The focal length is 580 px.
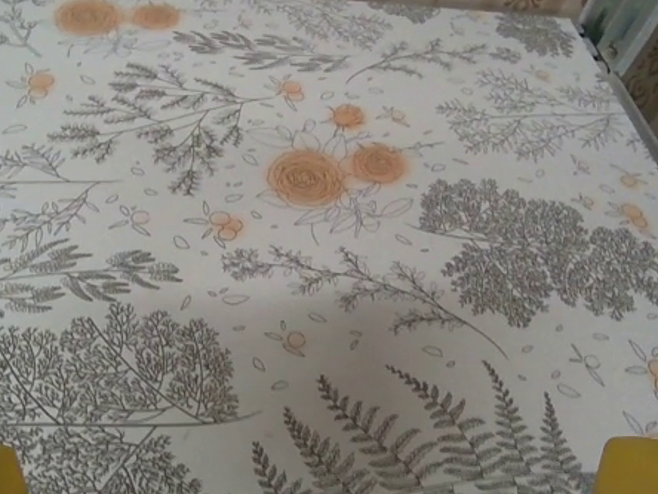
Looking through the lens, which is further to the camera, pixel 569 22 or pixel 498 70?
pixel 569 22

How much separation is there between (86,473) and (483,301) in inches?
7.15

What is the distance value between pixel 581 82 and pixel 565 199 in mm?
116

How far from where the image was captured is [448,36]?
40.0cm

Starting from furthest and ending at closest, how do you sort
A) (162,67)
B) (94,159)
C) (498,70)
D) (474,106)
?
(498,70), (474,106), (162,67), (94,159)

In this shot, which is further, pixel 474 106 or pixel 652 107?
pixel 652 107

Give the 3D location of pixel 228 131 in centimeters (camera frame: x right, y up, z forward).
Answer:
(-5.4, 6.2, 31.1)

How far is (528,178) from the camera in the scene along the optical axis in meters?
0.327

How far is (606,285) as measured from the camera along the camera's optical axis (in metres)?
0.290

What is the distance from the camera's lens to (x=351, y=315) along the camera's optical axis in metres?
0.256

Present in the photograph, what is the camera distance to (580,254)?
0.299 meters

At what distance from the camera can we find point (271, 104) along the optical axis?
12.99 inches

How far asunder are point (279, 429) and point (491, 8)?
385mm

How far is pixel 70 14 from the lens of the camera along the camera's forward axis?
350 millimetres

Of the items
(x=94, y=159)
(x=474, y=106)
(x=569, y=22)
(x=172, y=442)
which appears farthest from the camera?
(x=569, y=22)

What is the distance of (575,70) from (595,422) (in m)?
0.254

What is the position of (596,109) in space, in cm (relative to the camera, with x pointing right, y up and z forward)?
(17.1, 8.8, 37.7)

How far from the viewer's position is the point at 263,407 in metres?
0.225

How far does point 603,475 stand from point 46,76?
32.6 cm

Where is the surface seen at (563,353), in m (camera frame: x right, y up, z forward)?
(0.105, -0.048, 0.262)

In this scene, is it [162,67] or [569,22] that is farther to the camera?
[569,22]

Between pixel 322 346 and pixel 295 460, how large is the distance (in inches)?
1.92

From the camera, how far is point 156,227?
26.6cm
